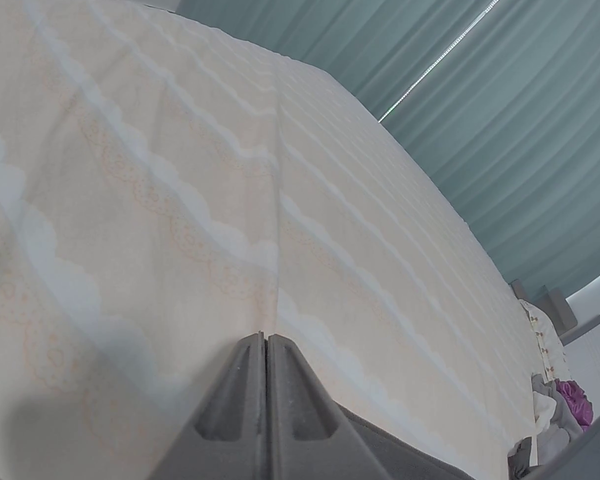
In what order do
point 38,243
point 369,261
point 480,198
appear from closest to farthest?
point 38,243
point 369,261
point 480,198

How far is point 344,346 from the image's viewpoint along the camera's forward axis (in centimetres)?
14.5

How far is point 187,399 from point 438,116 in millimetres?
1491

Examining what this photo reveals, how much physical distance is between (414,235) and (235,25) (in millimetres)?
1763

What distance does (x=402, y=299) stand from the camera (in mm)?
226

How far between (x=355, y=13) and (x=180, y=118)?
147.1 centimetres

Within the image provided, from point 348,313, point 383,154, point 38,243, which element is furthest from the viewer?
point 383,154

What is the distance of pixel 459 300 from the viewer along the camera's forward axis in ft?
1.150

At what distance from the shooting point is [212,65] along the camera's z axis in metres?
0.251

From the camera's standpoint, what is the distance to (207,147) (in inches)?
6.42

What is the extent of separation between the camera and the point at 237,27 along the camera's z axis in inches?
50.83

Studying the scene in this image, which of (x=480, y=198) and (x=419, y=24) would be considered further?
(x=480, y=198)

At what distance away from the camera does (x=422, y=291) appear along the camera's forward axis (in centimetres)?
26.8

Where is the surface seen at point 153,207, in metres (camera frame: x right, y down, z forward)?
(-0.071, -0.015, 0.111)

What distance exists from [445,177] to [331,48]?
3.078 ft

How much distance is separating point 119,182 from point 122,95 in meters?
0.084

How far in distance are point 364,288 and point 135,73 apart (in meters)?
0.249

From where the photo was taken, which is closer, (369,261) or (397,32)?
(369,261)

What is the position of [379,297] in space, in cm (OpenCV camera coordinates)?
(6.3, 4.5, 20.0)

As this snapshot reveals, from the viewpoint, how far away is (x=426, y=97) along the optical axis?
1140mm

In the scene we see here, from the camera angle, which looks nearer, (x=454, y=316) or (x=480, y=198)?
(x=454, y=316)

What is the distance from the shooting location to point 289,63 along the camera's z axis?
0.591 m

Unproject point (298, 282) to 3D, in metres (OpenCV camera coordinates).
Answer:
(-0.001, 0.024, 0.149)
